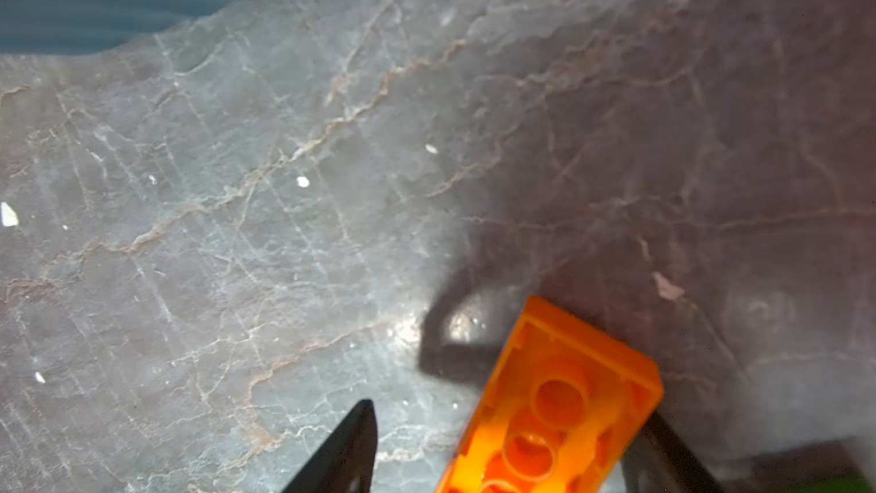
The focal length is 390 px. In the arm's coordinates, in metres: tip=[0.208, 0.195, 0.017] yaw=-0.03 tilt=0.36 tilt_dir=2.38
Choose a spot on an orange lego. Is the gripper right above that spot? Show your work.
Orange lego: at (572, 394)
Spot straight below the gripper: (496, 427)
Offset right in the image ~ 0.019 m
Offset up in the image ~ 0.015 m
Image right, in the arm's axes = (cos(yaw), sin(yaw)) = (cos(-0.03), sin(-0.03)) = (1.000, -0.030)
Image up, in the arm's axes = (-sin(yaw), cos(yaw)) = (0.030, 1.000)
Move = offset right * image right + offset up * image up = 0.019 * (1.000, -0.030) + 0.015 * (0.030, 1.000) = (0.019, 0.014) m
Goal = tip + move = (0.208, 0.195) + (0.019, 0.014) = (0.227, 0.209) m
Length of the move = sqrt(0.019**2 + 0.014**2) = 0.024 m
Lined up (within 0.02 m)? 0.024 >= 0.02, so no
